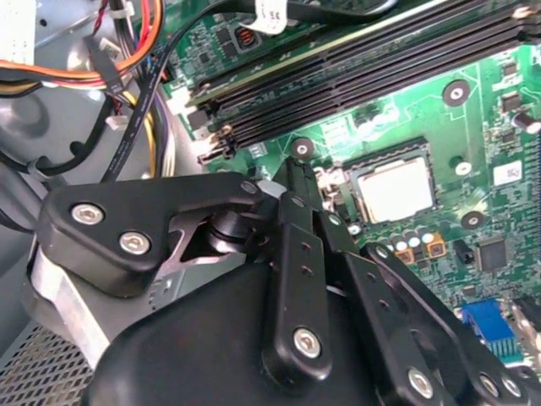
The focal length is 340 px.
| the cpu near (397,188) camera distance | 6.7 in |
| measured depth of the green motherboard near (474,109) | 6.2 in |
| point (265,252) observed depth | 4.0 in |
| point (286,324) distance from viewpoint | 2.6 in |
